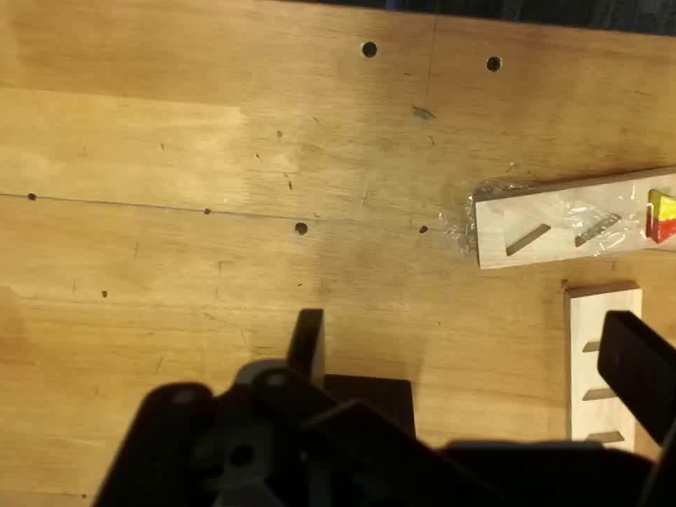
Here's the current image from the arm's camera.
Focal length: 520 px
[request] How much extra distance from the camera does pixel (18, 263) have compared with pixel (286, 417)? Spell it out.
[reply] Three hundred fifteen millimetres
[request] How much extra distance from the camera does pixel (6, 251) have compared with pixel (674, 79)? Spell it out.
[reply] Eighty-nine millimetres
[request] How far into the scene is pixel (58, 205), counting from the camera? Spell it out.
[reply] Three hundred eighty-nine millimetres
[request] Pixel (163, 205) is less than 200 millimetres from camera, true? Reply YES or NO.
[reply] NO
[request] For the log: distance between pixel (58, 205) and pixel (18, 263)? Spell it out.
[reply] Sixty-four millimetres
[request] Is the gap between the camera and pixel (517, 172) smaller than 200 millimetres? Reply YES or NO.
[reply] NO
